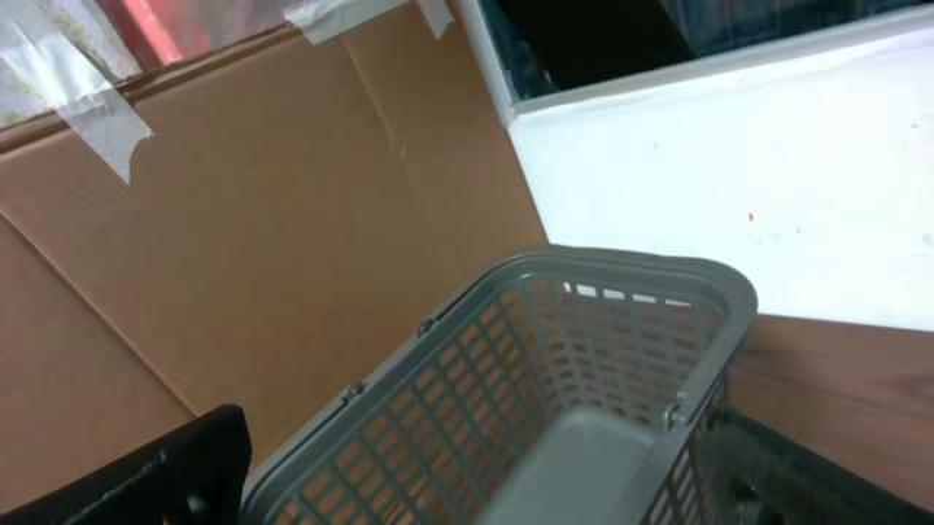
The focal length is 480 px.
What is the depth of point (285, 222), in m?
0.539
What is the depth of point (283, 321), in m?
0.544
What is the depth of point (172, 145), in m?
0.457
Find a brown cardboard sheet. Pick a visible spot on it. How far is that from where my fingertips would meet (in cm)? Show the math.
Where the fingertips would meet: at (465, 431), depth ≈ 9.5 cm
Brown cardboard sheet: at (326, 197), depth ≈ 57.2 cm
Forward = object depth - fingertip depth = 57.2 - 9.5 = 47.7 cm
Right of the fingertips ≈ -17.4 cm
Down from the fingertips ≈ -11.3 cm
Total distance = √(forward² + right² + down²) = √(47.7² + (-17.4)² + (-11.3)²) = 52.0 cm
